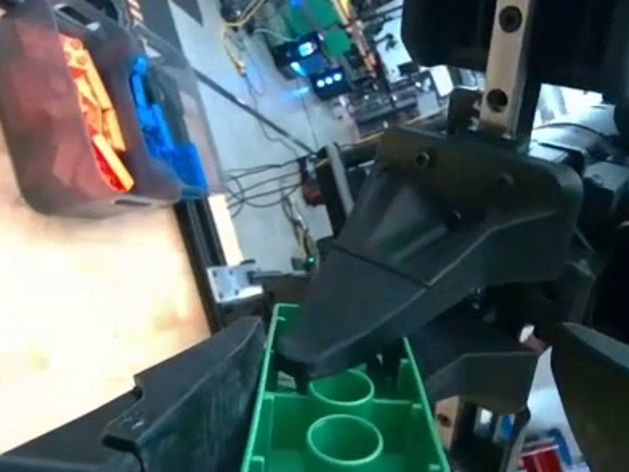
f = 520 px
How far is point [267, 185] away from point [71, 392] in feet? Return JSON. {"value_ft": 11.0}
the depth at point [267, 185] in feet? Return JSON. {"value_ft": 12.4}
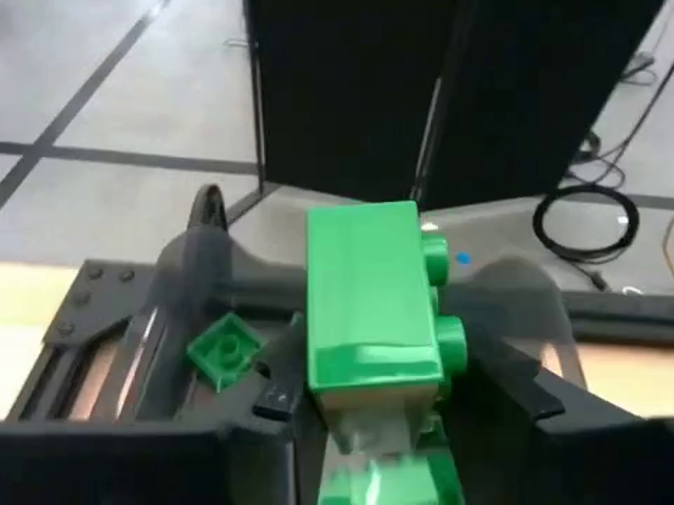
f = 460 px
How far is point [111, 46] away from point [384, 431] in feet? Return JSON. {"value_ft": 8.3}
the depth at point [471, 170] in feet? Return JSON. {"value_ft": 4.7}
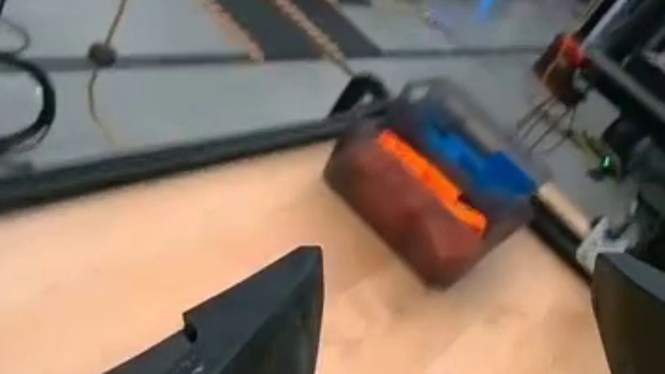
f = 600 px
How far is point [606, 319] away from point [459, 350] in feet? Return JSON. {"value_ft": 1.5}
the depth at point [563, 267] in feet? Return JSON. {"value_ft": 2.4}
